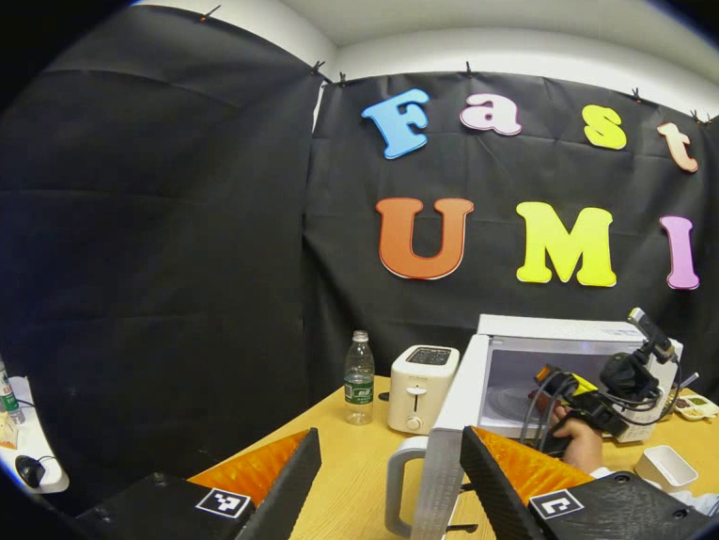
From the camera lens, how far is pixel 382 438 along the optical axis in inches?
18.50

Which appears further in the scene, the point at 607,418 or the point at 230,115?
the point at 230,115

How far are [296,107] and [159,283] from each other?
80.0 cm

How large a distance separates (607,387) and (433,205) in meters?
0.780

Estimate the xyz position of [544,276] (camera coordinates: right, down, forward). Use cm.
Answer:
(54.6, 0.9, 77.1)

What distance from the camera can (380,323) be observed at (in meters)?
0.919

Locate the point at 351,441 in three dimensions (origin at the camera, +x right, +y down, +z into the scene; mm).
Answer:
(-25, 346, 459)

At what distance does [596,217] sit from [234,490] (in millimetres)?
1060

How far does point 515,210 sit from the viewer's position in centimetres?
82.9

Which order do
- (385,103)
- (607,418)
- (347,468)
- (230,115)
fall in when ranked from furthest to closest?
(385,103), (230,115), (347,468), (607,418)

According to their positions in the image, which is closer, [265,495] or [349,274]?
[265,495]

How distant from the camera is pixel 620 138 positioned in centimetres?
68.4

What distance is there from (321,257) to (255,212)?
27.7 centimetres

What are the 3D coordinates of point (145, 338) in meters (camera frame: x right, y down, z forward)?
(-0.530, 0.165, 0.578)

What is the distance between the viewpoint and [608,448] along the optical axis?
307 mm

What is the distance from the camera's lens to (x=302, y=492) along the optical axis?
95 mm

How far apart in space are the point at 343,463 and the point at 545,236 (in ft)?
2.822

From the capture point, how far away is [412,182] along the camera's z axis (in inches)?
37.19

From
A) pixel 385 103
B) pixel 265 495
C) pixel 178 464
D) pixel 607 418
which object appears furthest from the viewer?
pixel 385 103

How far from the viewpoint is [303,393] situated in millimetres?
938

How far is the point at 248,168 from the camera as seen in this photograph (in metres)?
0.812

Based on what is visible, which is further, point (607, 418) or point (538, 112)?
point (538, 112)

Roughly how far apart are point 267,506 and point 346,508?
0.341 meters
